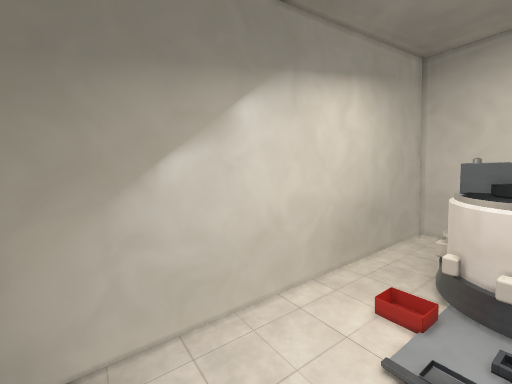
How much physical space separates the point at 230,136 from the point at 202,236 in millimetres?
693

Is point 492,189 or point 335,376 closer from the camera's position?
point 335,376

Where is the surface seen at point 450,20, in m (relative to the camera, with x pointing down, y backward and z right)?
(-1.552, -2.292, 1.760)

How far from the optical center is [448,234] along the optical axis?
1.904 metres

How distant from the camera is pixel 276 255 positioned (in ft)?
6.610

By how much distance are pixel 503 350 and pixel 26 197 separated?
2.474 m

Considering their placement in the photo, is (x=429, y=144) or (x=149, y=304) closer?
(x=149, y=304)

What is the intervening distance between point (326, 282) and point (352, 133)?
1.420 metres

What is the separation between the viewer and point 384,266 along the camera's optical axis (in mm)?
2459

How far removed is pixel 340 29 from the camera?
89.67 inches

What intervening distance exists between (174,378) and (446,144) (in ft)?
11.705

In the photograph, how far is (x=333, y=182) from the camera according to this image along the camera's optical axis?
92.57 inches

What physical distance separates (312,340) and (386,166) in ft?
6.934

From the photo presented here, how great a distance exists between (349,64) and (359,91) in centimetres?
27.5

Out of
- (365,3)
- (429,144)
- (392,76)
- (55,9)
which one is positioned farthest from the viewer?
(429,144)

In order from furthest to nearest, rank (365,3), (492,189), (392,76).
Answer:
(392,76)
(365,3)
(492,189)

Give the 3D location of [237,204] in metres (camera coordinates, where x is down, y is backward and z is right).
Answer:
(0.088, -1.783, -0.130)

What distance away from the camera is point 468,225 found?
5.339ft

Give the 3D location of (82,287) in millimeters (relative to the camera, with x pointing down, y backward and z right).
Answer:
(488, -1295, -887)

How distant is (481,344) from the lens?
1369 millimetres

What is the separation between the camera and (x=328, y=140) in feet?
7.472

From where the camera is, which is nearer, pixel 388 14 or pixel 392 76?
pixel 388 14

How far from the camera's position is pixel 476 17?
2.265 metres
